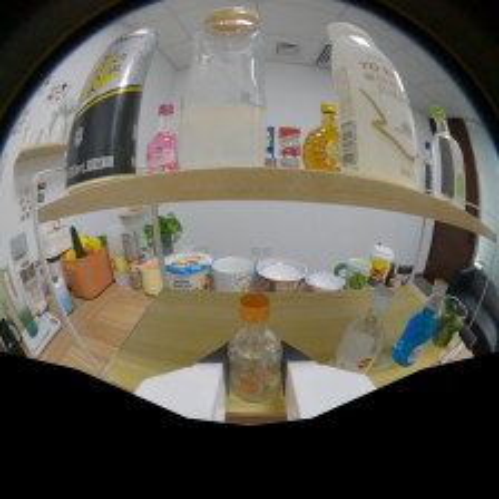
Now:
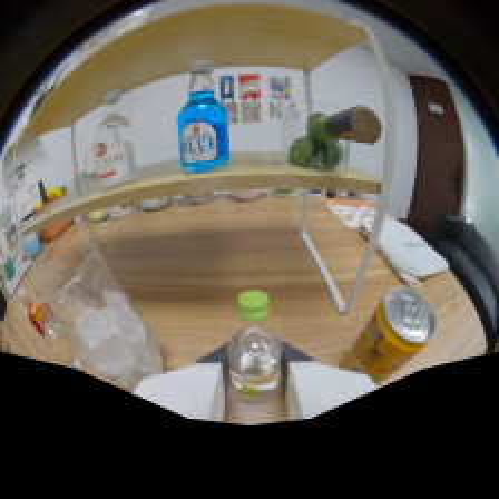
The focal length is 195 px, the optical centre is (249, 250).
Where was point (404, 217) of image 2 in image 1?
[421, 270]
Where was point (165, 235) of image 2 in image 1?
hidden
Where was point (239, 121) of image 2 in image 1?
hidden
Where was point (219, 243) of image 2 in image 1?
hidden
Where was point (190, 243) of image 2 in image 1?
hidden
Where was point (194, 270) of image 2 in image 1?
hidden
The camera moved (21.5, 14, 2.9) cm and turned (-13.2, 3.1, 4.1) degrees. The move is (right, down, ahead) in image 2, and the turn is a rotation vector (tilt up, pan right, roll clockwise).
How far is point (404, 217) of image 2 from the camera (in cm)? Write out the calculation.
In image 1: (421, 270)
Lens distortion: too large to triangulate
Depth by eye ≈ 215.2 cm
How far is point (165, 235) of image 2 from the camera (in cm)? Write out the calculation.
In image 1: hidden, so can't triangulate
Depth by eye ≈ 39.6 cm
